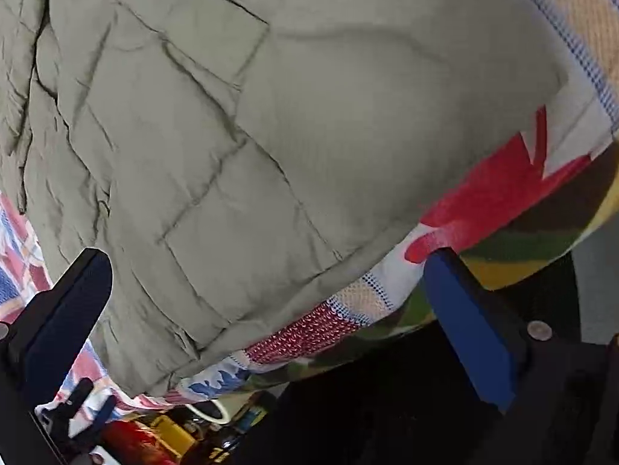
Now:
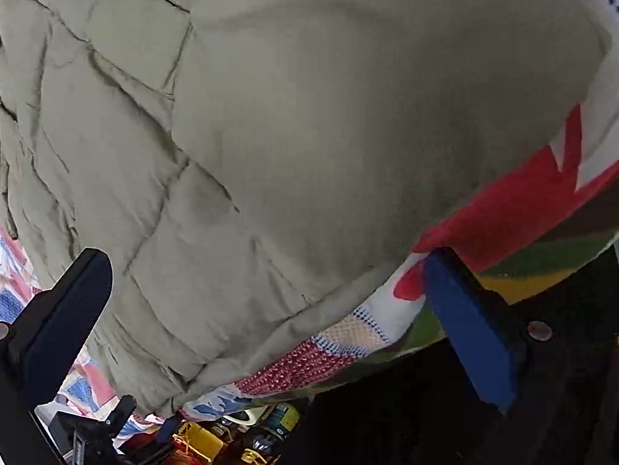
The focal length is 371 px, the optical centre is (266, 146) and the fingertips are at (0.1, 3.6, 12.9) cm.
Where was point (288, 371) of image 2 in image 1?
[300, 336]
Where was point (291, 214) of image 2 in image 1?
[336, 187]
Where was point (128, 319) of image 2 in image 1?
[155, 286]
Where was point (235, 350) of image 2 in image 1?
[260, 310]
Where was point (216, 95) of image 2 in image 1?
[282, 91]
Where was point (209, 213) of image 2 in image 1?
[259, 184]
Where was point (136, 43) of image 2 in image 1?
[213, 40]
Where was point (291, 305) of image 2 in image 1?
[322, 263]
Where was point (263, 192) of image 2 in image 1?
[313, 169]
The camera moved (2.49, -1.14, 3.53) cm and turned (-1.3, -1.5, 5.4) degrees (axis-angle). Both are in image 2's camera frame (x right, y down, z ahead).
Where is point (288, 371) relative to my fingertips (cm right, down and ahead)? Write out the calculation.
In image 1: (300, 336)
Lens distortion: too large to triangulate
Depth by eye ≈ 17.3 cm
Right of the camera ≈ 1.1 cm
Down from the camera ≈ 12.1 cm
Offset = (right, down, depth) - fingertips = (1.1, 12.1, 17.3) - (0.1, 3.6, 12.9) = (1.0, 8.5, 4.4) cm
Would closing now pinch that exact spot? no
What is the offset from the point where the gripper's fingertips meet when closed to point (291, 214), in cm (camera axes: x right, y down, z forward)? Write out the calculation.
In image 1: (336, 187)
Lens distortion: small
With the camera's turn undone = (336, 187) rotated by (1.3, 1.5, -5.4) degrees = (349, 171)
Parallax in x = 349 - 291 = 58 px
Pixels from centre = 349 - 266 = 83 px
Depth = (focal length · move right - pixels from centre · move ahead) / parallax = (371 · 2.49 - 83 · 3.53) / 58 = (923.79 - 292.99) / 58 = 630.8 / 58 = 10.9 cm
Right of the camera = (x - centre x) · depth / focal length = (291 - 266) · 10.9 / 371 = 0.7 cm
Down from the camera = (y - centre y) · depth / focal length = (214 - 146) · 10.9 / 371 = 2.0 cm
Offset = (right, down, depth) - fingertips = (0.7, 2.0, 10.9) - (0.1, 3.6, 12.9) = (0.6, -1.6, -2.0) cm
Would closing now pinch that exact spot? no
